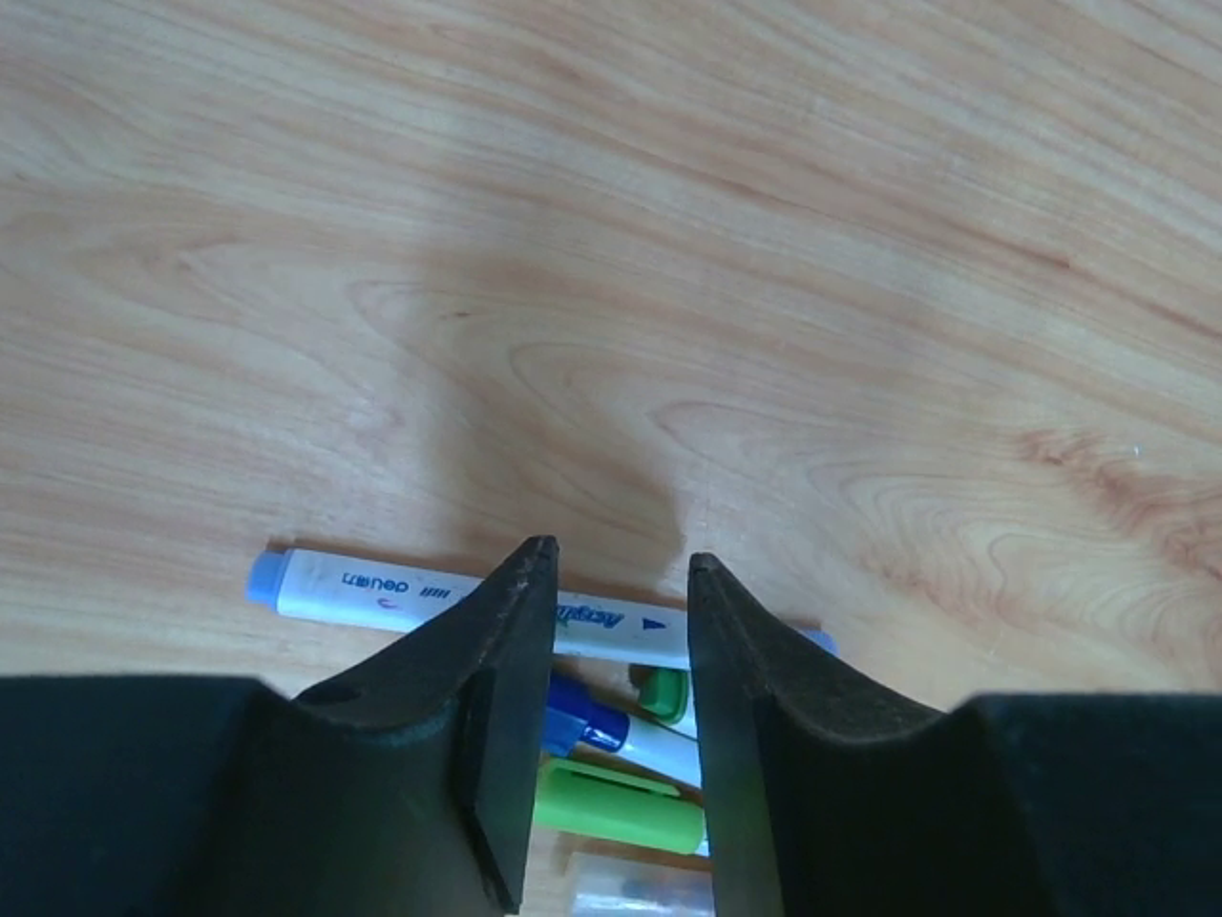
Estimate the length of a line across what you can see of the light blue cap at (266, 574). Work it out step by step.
True size ≈ 1.0 cm
Edges: (259, 603), (273, 551)
Size in pixels = √((273 − 259)² + (603 − 551)²) = 54 px
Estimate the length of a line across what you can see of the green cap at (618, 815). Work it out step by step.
True size ≈ 1.4 cm
Edges: (614, 839), (627, 776)
Size in pixels = √((627 − 614)² + (839 − 776)²) = 64 px
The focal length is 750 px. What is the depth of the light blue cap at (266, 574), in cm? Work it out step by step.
Depth = focal length × true size / size in pixels = 750 × 1.0 / 54 = 13.9 cm
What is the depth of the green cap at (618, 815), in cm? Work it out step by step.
Depth = focal length × true size / size in pixels = 750 × 1.4 / 64 = 16.4 cm
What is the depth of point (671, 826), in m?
0.169
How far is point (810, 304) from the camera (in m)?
0.151
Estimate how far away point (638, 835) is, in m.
0.168
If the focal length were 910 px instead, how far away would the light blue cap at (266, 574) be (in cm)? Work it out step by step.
Depth = focal length × true size / size in pixels = 910 × 1.0 / 54 = 16.9 cm
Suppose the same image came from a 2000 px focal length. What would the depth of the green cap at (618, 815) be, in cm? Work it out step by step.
Depth = focal length × true size / size in pixels = 2000 × 1.4 / 64 = 43.8 cm
